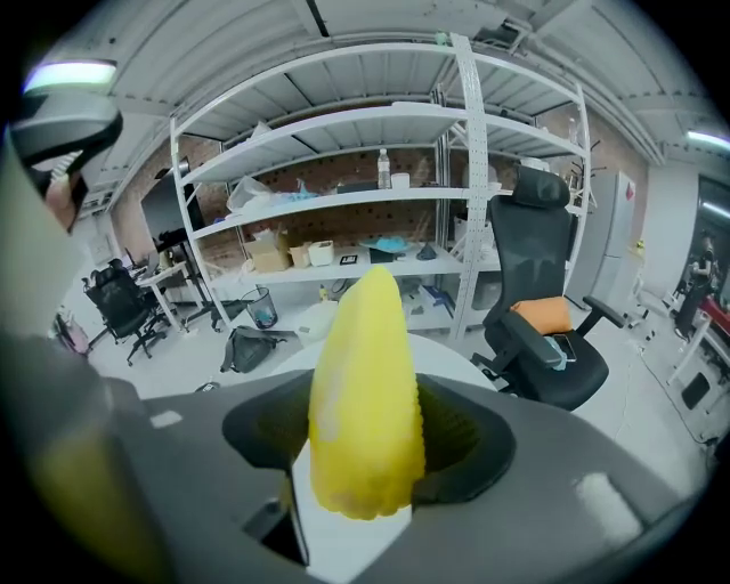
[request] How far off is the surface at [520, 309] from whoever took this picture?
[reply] Along the camera's viewing axis, the surface at [520, 309] is 0.570 meters out.
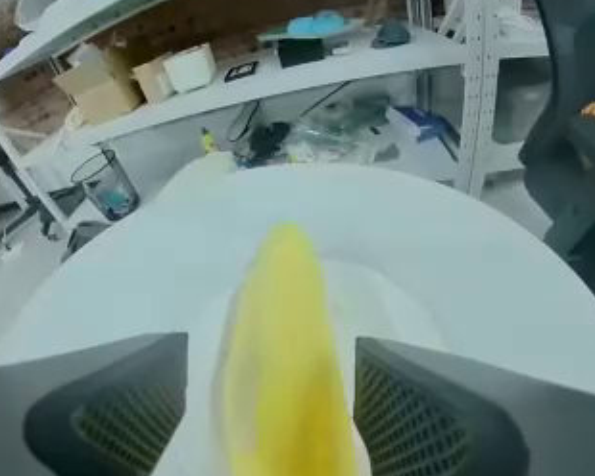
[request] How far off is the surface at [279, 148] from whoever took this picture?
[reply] Along the camera's viewing axis, the surface at [279, 148] is 1.204 meters out.
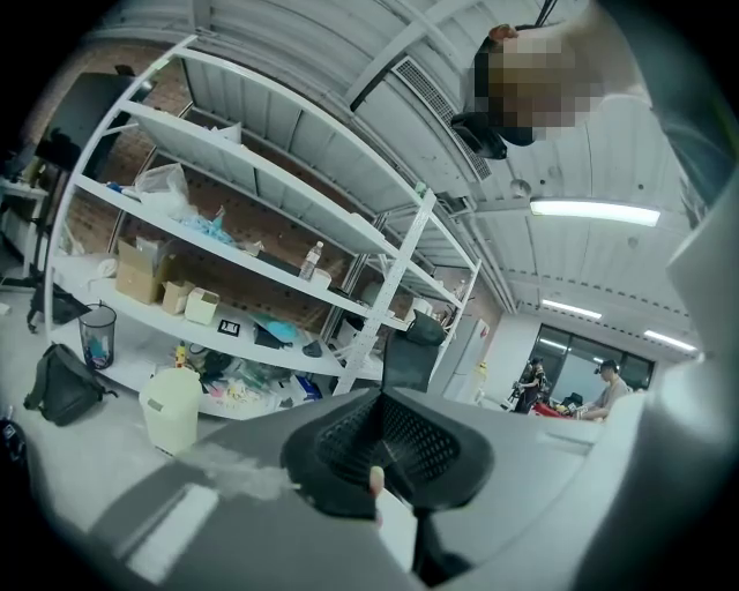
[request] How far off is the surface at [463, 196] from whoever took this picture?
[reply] Along the camera's viewing axis, the surface at [463, 196] is 1.570 meters out.
